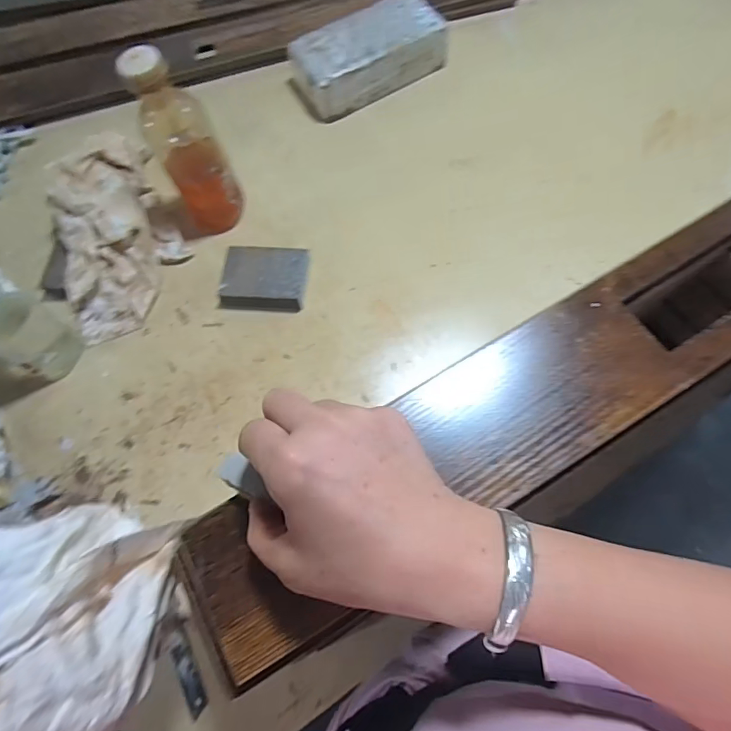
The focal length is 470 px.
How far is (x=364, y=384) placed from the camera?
51.4 centimetres

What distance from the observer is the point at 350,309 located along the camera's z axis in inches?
21.67

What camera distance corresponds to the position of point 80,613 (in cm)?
21.9

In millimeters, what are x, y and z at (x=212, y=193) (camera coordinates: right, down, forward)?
(-182, -204, 561)

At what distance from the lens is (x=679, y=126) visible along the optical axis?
0.621 meters

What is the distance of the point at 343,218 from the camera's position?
0.598 m

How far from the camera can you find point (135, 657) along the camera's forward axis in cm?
23.0

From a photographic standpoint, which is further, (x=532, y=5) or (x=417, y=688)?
(x=532, y=5)

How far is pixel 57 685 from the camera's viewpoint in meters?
0.192

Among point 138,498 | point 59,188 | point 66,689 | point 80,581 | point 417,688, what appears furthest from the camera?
point 59,188

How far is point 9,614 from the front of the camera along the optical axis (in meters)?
0.186

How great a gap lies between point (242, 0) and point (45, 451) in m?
0.715

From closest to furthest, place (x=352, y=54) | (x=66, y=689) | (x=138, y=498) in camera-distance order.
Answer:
(x=66, y=689) → (x=138, y=498) → (x=352, y=54)

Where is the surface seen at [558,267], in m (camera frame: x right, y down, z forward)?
(0.228, -0.116, 0.559)

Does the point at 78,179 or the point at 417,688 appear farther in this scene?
the point at 78,179

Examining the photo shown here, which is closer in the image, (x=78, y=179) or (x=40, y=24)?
(x=78, y=179)

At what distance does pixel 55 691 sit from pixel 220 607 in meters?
0.077

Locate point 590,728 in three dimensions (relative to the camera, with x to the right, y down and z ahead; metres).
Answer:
(0.102, 0.165, 0.214)

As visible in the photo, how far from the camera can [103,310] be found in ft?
1.835

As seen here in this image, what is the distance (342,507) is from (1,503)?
1.558ft

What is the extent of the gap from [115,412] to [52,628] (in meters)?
0.354

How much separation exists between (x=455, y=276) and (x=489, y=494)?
34.9 centimetres

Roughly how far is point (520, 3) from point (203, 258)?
24.51 inches
